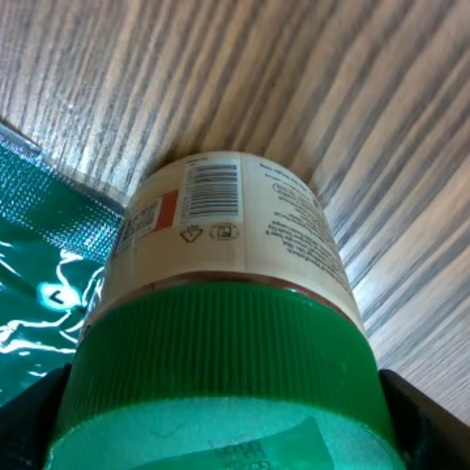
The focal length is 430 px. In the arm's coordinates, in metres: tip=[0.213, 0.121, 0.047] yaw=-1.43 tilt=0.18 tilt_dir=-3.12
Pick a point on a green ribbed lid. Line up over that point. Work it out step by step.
Green ribbed lid: at (222, 379)
Spot straight below the gripper: (229, 233)
Gap right in the picture ≈ 0.001 m
Gap up in the picture ≈ 0.029 m, ignoring height (the point only appears below the landing spot because of the viewpoint)
Picture right, in the arm's axes = (cos(yaw), sin(yaw)) = (cos(-1.43), sin(-1.43)) = (0.140, -0.990)
Picture up, in the arm's axes = (-sin(yaw), cos(yaw)) = (0.990, 0.140)
Move = gap right * picture right + gap up * picture up = 0.001 * (0.140, -0.990) + 0.029 * (0.990, 0.140) = (0.029, 0.003) m
Goal = tip + move = (0.213, 0.121) + (0.029, 0.003) = (0.242, 0.124) m
Distance to move = sqrt(0.029^2 + 0.003^2) = 0.029 m
Lined up before moving (within 0.02 m)? 0.029 >= 0.02, so no
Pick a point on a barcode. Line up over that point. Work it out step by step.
Barcode: at (212, 189)
Spot straight below the gripper: (229, 233)
Gap right in the picture ≈ -0.003 m
Gap up in the picture ≈ 0.033 m
Picture right, in the arm's axes = (cos(yaw), sin(yaw)) = (cos(-1.43), sin(-1.43)) = (0.140, -0.990)
Picture up, in the arm's axes = (-sin(yaw), cos(yaw)) = (0.990, 0.140)
Move = gap right * picture right + gap up * picture up = -0.003 * (0.140, -0.990) + 0.033 * (0.990, 0.140) = (0.032, 0.008) m
Goal = tip + move = (0.213, 0.121) + (0.032, 0.008) = (0.245, 0.129) m
Distance to move = sqrt(0.032^2 + 0.008^2) = 0.033 m
Lined up before moving (within 0.02 m)? 0.033 >= 0.02, so no
